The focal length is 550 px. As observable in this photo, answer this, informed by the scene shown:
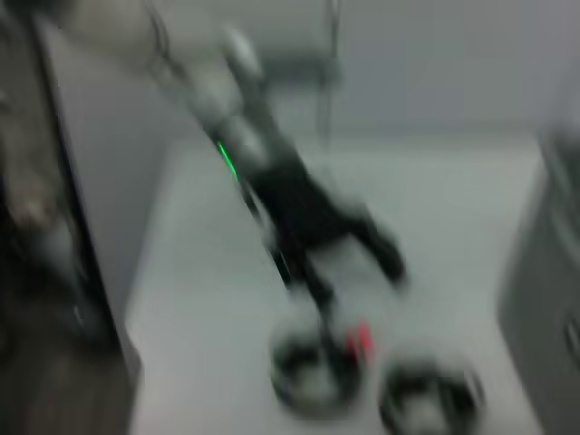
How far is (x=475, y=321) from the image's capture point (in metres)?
0.528

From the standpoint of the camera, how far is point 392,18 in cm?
77.7

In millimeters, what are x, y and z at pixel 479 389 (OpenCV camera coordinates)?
(146, 134, 439)

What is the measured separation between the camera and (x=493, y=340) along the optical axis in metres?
0.508

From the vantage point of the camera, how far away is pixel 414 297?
1.815 feet

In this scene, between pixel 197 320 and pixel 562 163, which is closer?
pixel 562 163

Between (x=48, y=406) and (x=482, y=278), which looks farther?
(x=48, y=406)

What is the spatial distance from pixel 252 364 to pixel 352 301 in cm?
12.4

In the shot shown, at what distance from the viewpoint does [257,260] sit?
0.600 metres

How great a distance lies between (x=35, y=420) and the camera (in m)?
1.298

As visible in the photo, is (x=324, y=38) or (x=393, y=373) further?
(x=324, y=38)

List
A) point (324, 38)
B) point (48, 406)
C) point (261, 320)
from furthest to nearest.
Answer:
point (48, 406), point (324, 38), point (261, 320)

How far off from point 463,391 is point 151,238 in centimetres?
37.6

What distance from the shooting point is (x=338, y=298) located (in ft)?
1.811

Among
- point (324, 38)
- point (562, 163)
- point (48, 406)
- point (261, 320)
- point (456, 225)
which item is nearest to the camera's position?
point (562, 163)

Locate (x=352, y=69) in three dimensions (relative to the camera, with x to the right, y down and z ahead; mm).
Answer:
(84, -225, 823)

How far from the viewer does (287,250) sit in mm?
449

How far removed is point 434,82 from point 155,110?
1.415 feet

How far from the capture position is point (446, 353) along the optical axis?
49.5 centimetres

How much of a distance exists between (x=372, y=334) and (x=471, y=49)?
0.497 meters

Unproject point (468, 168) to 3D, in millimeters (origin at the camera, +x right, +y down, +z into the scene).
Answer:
(241, -72, 768)

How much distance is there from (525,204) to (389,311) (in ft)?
0.899

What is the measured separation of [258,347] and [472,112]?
56.2 centimetres
